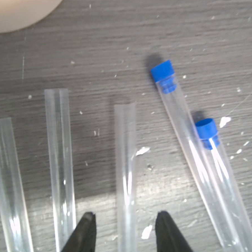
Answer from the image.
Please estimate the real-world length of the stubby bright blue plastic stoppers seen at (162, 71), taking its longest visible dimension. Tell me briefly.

I'd say 2.1 cm.

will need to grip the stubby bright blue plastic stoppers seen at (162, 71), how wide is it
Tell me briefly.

roughly 1.4 cm

